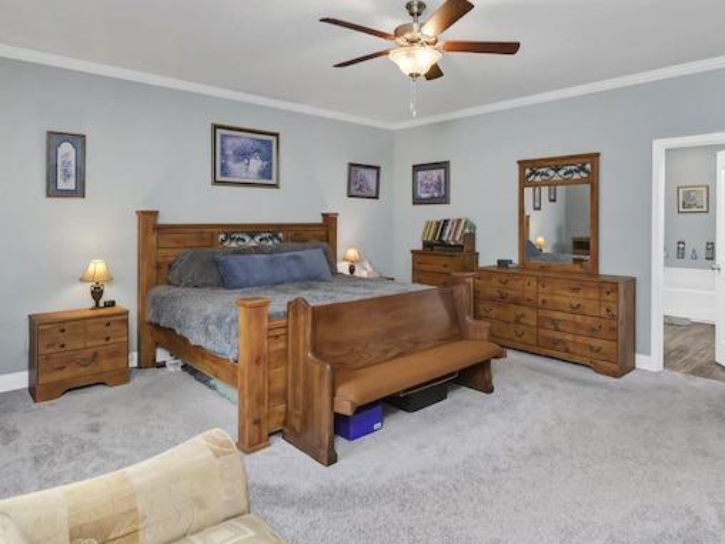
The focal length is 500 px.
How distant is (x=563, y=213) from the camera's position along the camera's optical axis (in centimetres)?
493

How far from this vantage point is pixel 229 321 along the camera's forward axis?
127 inches

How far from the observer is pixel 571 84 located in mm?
4610

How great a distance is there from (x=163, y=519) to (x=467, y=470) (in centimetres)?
172

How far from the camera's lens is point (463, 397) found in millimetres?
3788

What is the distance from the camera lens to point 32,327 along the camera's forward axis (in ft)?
12.9

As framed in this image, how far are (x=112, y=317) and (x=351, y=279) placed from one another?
2106 mm

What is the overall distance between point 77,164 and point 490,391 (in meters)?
3.82

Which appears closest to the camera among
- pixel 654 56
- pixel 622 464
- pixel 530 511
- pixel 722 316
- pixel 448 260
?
pixel 530 511

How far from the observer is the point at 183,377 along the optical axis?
437 centimetres

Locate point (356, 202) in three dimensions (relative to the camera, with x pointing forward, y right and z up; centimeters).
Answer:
(626, -7, 88)

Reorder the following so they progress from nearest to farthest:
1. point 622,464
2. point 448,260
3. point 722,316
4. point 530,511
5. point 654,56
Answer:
point 530,511 < point 622,464 < point 654,56 < point 722,316 < point 448,260

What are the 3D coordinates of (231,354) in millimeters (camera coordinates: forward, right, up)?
(3147, -800, -509)

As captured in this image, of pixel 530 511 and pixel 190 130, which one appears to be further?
pixel 190 130

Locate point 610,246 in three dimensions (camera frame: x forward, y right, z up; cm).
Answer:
(462, 235, 24)

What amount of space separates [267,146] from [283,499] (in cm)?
386

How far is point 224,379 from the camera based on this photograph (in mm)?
3427

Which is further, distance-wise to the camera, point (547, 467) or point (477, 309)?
point (477, 309)

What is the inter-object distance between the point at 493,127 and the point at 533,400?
3.13 metres

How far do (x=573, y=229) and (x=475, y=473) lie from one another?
3.02m

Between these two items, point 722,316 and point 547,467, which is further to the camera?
point 722,316

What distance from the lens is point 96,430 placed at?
130 inches

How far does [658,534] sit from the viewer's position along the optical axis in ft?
6.93
